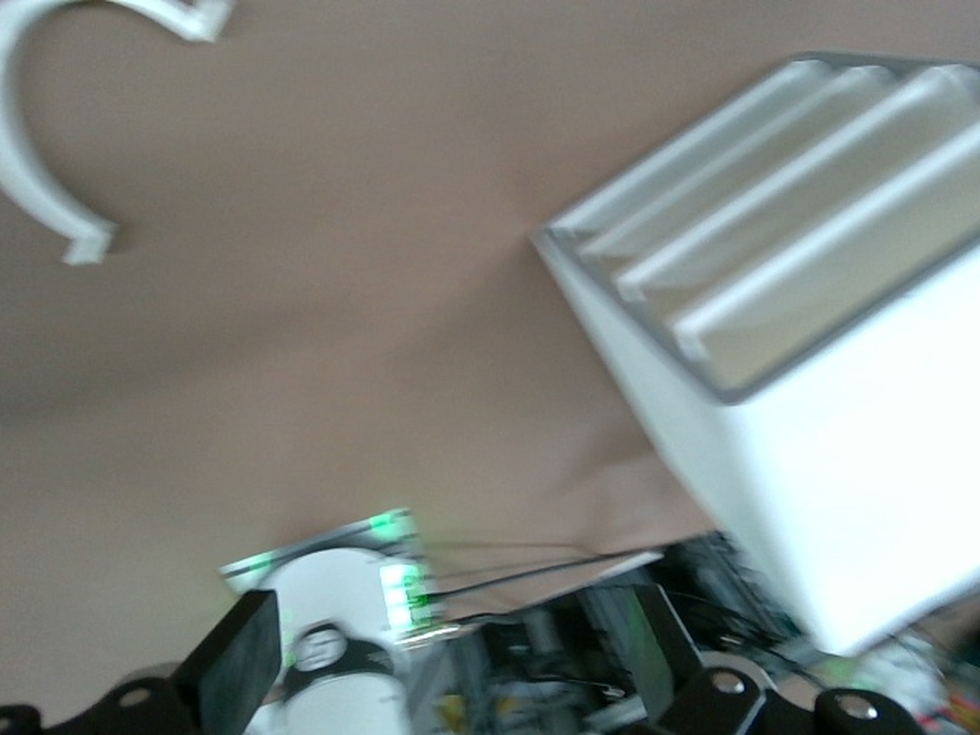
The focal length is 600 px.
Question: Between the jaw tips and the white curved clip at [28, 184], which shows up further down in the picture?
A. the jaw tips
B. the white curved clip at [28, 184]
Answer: A

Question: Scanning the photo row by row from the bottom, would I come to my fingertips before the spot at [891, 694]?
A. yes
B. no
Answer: B

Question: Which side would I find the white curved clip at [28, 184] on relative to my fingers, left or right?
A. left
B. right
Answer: A

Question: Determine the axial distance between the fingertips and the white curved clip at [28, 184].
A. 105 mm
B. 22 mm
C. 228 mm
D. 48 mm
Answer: C

